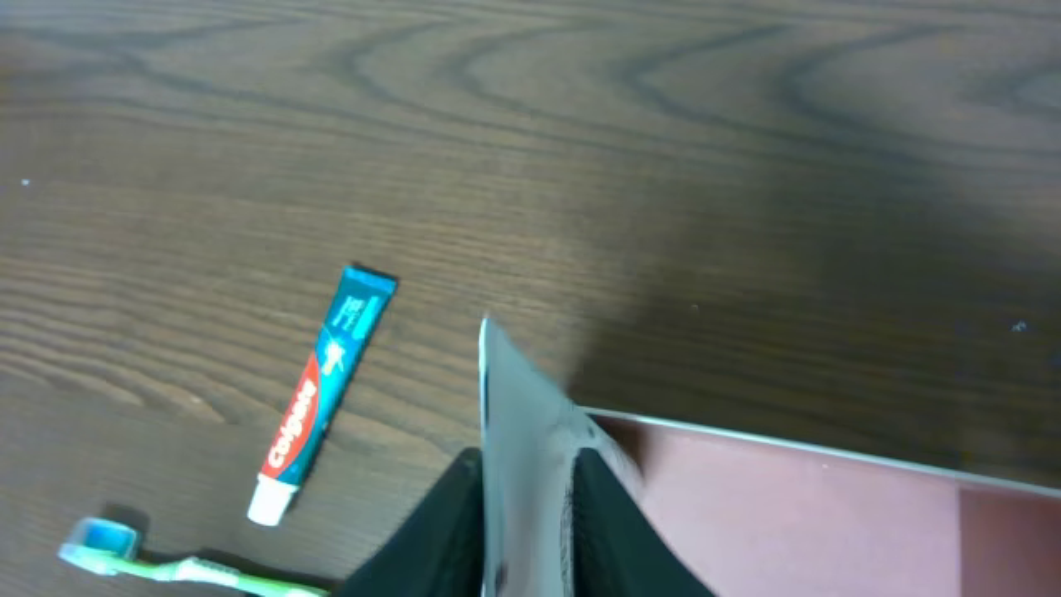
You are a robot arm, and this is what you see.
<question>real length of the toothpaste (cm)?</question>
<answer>14.7 cm</answer>
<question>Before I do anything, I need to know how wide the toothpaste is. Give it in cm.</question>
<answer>2.3 cm</answer>
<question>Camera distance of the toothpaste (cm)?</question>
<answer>31.5 cm</answer>
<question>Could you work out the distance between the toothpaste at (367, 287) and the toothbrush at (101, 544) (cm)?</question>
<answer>20.7 cm</answer>
